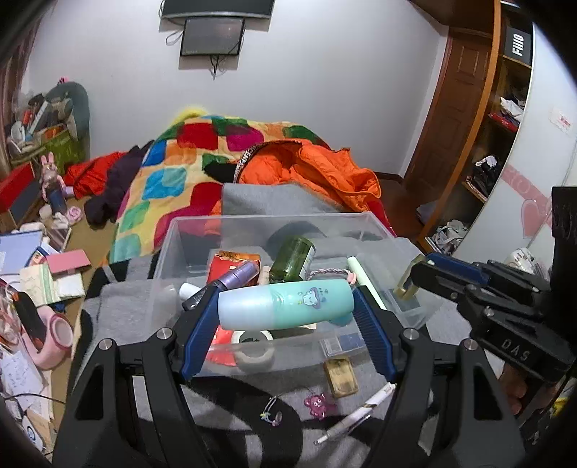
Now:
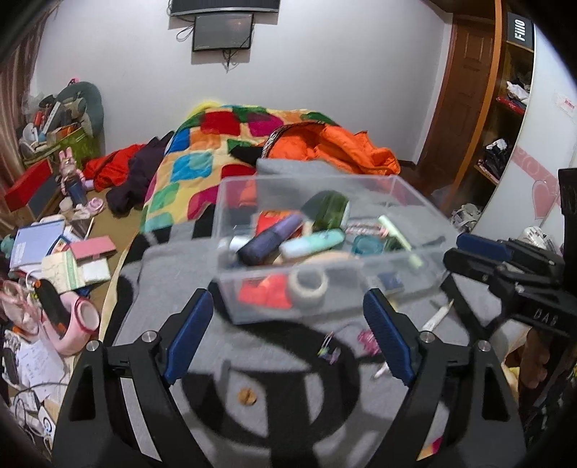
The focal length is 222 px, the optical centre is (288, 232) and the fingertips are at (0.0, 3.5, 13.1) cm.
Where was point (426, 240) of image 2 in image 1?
[397, 283]
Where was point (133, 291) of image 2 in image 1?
[93, 328]
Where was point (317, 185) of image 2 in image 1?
[283, 218]
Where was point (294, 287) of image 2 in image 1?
[237, 350]
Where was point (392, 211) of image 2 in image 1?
[364, 250]
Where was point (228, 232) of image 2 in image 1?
[181, 272]
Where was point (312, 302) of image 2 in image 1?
[257, 366]
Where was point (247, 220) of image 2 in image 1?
[205, 257]
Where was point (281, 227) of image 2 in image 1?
[232, 279]
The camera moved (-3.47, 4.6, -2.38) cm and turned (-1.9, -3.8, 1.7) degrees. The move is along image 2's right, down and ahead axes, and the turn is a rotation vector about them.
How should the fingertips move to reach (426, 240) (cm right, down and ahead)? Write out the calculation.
In image 1: (397, 283)
Lens distortion: too large to triangulate
Estimated depth ≈ 25.4 cm
Right of the camera ≈ 18.3 cm
Down from the camera ≈ 1.1 cm
Offset = (right, down, depth) - fingertips = (18.3, 1.1, 25.4) - (0.0, 3.5, 13.1) = (18.3, -2.4, 12.3) cm
Between the fingers? no
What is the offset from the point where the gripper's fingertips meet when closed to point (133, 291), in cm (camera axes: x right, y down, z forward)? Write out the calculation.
In image 1: (93, 328)
Lens distortion: too large to triangulate
Estimated depth ≈ 21.1 cm
Right of the camera ≈ -18.6 cm
Down from the camera ≈ 7.1 cm
Offset = (right, down, depth) - fingertips = (-18.6, 7.1, 21.1) - (0.0, 3.5, 13.1) = (-18.6, 3.6, 8.0) cm
Between the fingers? no
